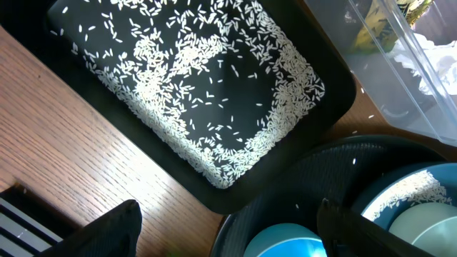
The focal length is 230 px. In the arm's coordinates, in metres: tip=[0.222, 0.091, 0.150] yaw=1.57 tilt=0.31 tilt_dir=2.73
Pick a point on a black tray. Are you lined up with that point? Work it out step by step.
Black tray: at (23, 13)
Going straight down, the gripper lands at: (211, 134)
Gap right in the picture ≈ -0.159 m
Gap up in the picture ≈ 0.109 m
Picture right, in the arm's axes = (cos(yaw), sin(yaw)) = (cos(1.57), sin(1.57)) = (0.001, 1.000)
Picture up, in the arm's axes = (-sin(yaw), cos(yaw)) = (-1.000, 0.001)
Move = gap right · picture right + gap up · picture up = -0.159 · (0.001, 1.000) + 0.109 · (-1.000, 0.001) = (-0.109, -0.159) m
New position = tip + move = (0.222, 0.091) + (-0.109, -0.159) = (0.113, -0.068) m
Length of the move = √((-0.109)² + (-0.159)²) = 0.193 m
Lined up (within 0.02 m)? 0.193 ≥ 0.02, so no
